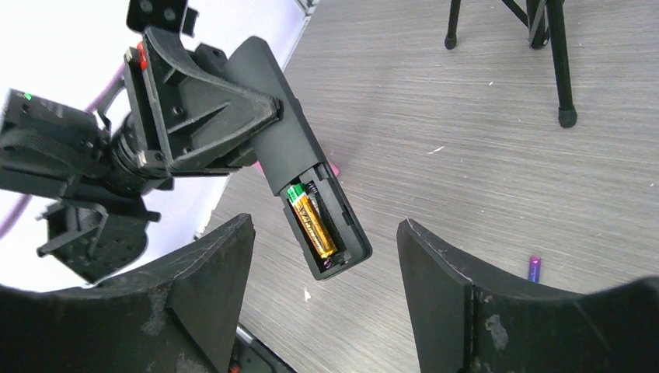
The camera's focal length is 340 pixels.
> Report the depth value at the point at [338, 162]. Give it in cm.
59 centimeters
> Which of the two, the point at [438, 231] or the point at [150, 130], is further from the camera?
The point at [438, 231]
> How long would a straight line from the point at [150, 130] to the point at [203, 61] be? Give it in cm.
7 centimeters
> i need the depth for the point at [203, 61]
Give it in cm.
25 centimeters
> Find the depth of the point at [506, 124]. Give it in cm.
45 centimeters
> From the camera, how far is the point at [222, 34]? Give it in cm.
73 centimeters
